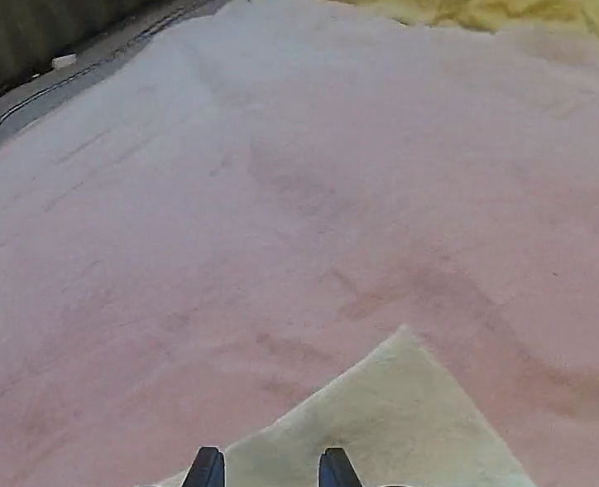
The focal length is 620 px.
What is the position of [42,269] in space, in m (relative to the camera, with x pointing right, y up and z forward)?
(-0.156, -0.013, 0.353)

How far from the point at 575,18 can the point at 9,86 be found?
4.028 feet

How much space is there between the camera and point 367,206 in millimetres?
271

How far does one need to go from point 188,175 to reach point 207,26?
346 millimetres

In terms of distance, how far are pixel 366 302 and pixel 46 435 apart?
144mm

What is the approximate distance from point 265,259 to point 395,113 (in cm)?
11.9

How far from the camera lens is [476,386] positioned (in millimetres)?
174

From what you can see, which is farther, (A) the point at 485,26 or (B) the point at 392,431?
(A) the point at 485,26

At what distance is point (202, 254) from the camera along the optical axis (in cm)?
29.2

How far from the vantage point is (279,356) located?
21.9 centimetres

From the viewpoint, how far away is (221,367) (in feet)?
0.743

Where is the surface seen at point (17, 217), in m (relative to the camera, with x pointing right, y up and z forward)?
(-0.215, 0.024, 0.441)

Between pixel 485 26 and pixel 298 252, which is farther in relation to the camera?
pixel 485 26

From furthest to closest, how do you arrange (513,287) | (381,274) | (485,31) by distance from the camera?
(485,31)
(381,274)
(513,287)

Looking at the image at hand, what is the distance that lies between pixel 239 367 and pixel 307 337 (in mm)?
27

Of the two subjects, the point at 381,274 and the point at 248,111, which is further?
the point at 248,111

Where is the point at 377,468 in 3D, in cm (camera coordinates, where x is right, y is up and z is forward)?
(1.9, -5.3, 13.9)

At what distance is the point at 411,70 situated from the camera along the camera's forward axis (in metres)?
0.366

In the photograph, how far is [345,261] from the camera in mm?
248

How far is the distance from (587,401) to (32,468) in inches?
8.13

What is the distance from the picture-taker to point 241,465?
5.90 inches

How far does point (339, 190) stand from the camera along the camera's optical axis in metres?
0.290

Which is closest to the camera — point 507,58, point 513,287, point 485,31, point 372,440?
point 372,440
